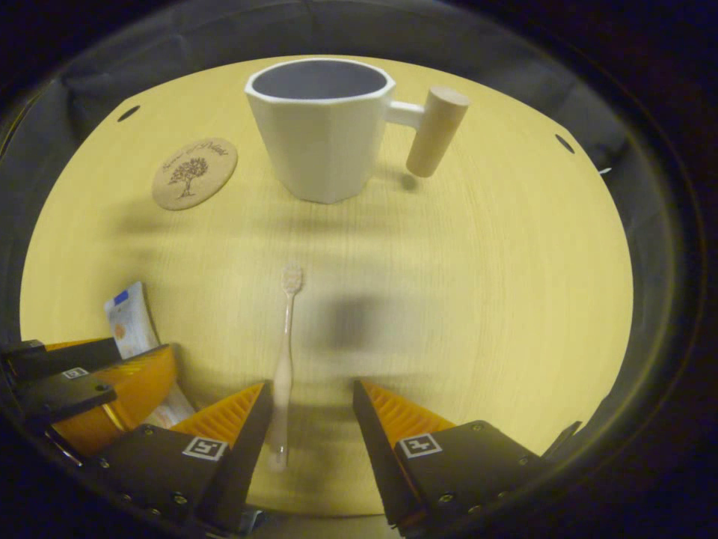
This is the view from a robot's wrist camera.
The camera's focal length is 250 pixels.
Estimate the camera's range to the spot at 285,260.
(A) 163.3 centimetres (B) 76.5 centimetres (C) 16.8 centimetres (D) 35.9 centimetres
(C)
The spot at 357,168 — depth?
(A) 14.8 centimetres (B) 25.2 centimetres
(A)
Please report the distance between the lens and the spot at 221,372.
(A) 14.2 centimetres (B) 6.5 centimetres
(A)
Estimate the real-world distance between the spot at 405,308 and the spot at 482,213.
(A) 19.2 centimetres (B) 12.6 centimetres (C) 8.2 centimetres
(B)
Along the viewing direction, how far away is the spot at 405,308?
(A) 16.9 centimetres (B) 31.9 centimetres (C) 60.1 centimetres (D) 113.1 centimetres
(A)
How far is the spot at 124,322 from where the picture was taken?
(A) 7.4 centimetres (B) 12.5 centimetres
(B)
whether the spot at 482,213 is farther from the viewer than the spot at 425,163
(A) No (B) Yes
(B)
